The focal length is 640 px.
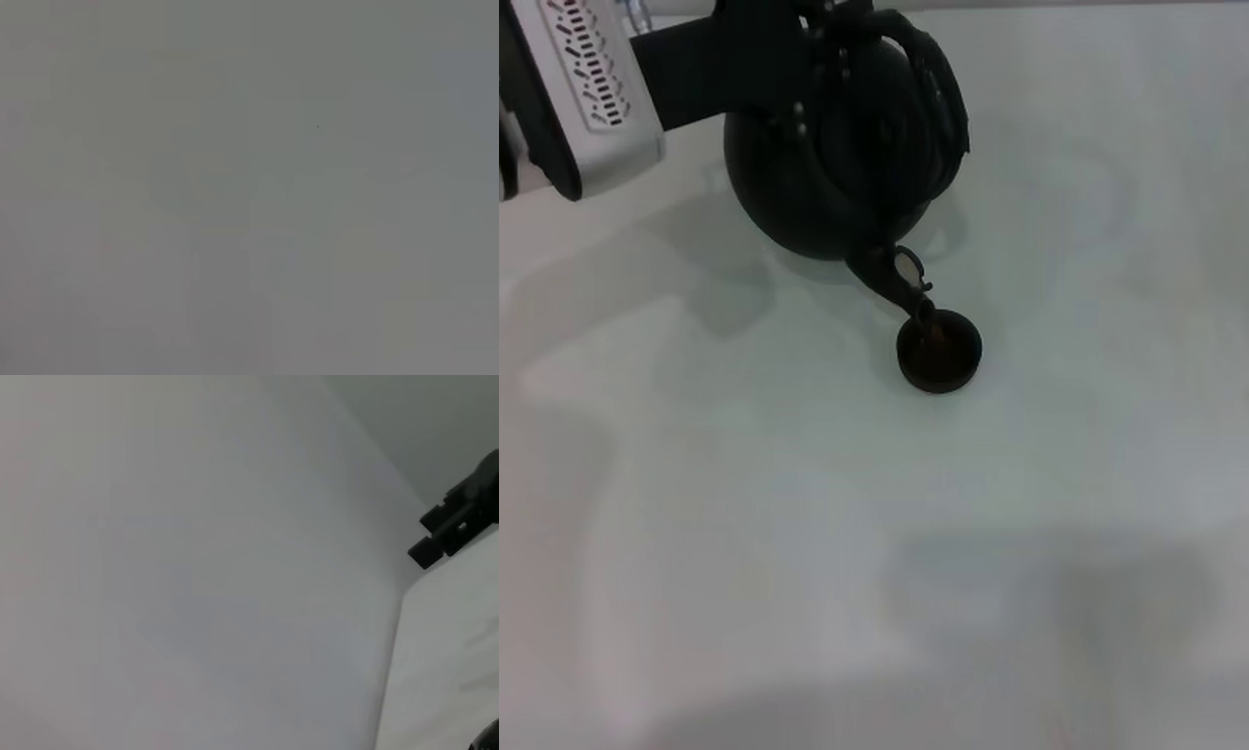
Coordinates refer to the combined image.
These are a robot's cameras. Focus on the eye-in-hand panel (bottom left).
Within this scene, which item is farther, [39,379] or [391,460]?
[391,460]

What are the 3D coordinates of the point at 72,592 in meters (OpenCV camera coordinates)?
(-0.114, 0.019, 0.413)

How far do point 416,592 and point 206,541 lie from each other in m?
0.340

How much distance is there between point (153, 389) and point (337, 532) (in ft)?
0.888

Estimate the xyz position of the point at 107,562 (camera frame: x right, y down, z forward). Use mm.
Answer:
(-99, 0, 449)

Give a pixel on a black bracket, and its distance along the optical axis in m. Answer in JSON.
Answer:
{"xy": [498, 483], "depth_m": 0.479}

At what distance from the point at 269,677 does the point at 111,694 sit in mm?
162

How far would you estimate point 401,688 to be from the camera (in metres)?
0.621

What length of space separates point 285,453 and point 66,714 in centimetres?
44.7

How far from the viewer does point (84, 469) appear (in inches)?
18.78

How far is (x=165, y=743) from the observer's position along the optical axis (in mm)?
409

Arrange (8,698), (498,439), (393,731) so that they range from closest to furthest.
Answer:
(8,698), (393,731), (498,439)

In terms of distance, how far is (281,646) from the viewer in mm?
556

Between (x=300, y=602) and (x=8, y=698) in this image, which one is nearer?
(x=8, y=698)

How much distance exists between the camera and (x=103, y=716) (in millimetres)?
383

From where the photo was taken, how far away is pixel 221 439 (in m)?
0.643

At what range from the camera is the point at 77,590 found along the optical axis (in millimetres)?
417

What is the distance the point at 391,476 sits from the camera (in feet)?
2.964
